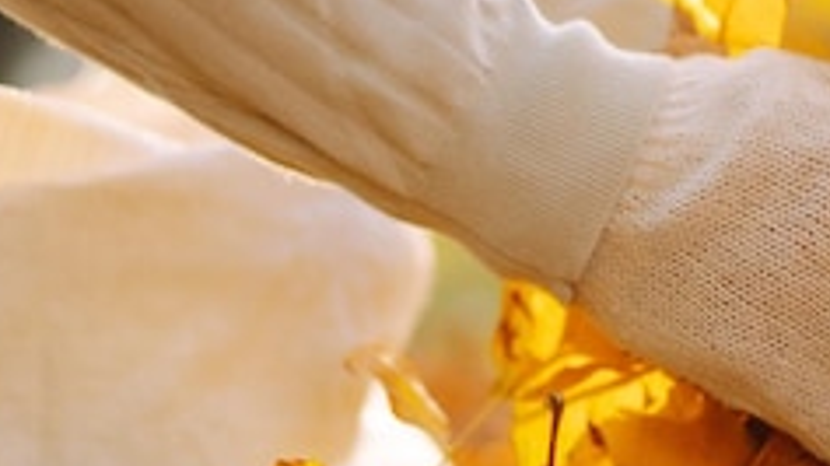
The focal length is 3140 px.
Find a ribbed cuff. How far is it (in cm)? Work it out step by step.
Pixel: (548, 152)
Edge pixels: (488, 264), (604, 40)
Size in the image = √((604 - 488)² + (264 - 40)²) = 252 px
Physical size ≈ 8.4 cm
Depth = focal length · physical size / size in the image = 3140 · 8.4 / 252 = 104.7 cm
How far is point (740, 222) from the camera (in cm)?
102.6
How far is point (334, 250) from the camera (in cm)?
128.9
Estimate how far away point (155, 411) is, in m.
1.22
